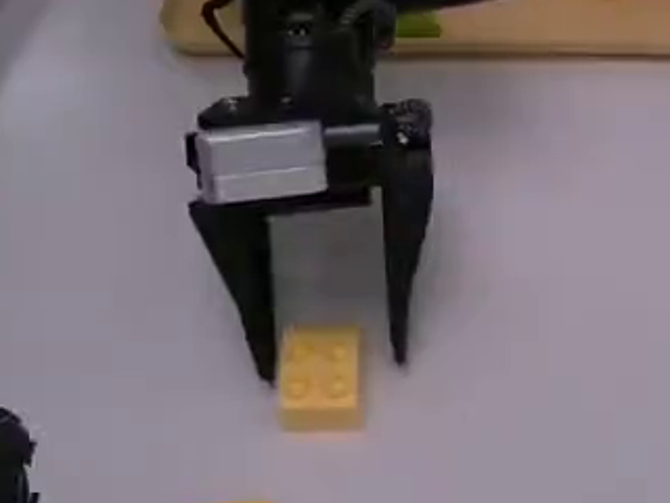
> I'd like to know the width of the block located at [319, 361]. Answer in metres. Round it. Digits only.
0.03
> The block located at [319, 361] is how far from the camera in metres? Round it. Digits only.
0.34
